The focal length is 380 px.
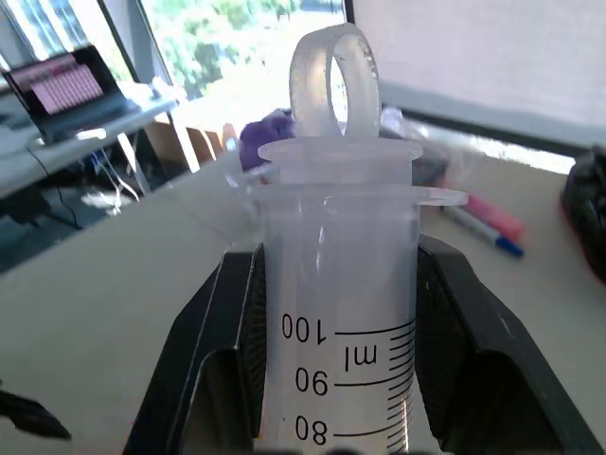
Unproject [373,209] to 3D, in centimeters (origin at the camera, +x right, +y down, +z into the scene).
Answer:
(1.6, -0.4, 7.7)

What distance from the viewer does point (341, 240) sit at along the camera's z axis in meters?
0.078

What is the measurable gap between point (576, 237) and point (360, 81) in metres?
0.449

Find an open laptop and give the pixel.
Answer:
(71, 90)

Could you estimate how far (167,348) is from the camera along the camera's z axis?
62 mm

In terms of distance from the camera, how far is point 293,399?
0.084 m

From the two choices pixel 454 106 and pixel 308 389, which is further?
pixel 454 106

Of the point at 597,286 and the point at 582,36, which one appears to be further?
the point at 582,36

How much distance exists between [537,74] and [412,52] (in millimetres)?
279

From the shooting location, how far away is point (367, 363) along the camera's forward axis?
0.080 meters

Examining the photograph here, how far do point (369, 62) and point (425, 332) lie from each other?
0.204 feet

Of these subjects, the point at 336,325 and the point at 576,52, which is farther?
the point at 576,52

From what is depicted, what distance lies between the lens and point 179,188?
0.704 meters

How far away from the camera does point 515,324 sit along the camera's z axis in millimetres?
62

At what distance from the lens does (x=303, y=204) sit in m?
0.079

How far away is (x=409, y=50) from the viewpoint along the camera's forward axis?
86.4 cm

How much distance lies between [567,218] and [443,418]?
0.444 m

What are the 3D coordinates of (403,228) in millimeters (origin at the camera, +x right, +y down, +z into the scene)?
(23, 0, 80)
